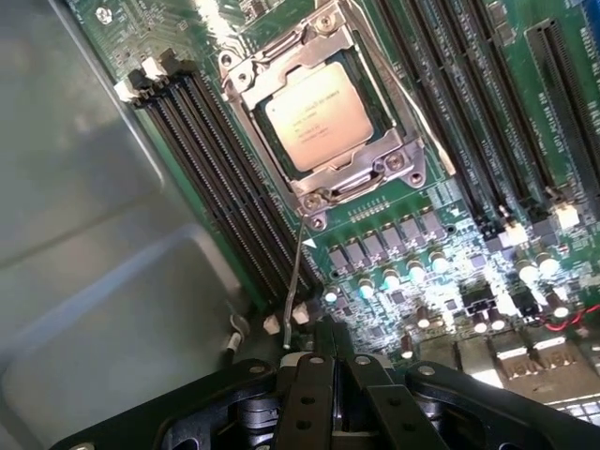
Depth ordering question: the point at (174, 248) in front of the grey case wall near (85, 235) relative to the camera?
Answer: no
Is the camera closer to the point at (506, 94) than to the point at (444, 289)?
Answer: yes
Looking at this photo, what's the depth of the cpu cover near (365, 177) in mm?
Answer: 179 mm.
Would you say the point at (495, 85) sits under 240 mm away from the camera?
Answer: yes
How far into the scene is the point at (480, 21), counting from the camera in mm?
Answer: I'd estimate 149 mm.
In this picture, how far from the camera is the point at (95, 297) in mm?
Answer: About 145 mm.
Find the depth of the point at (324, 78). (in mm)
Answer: Somewhere near 166 mm.
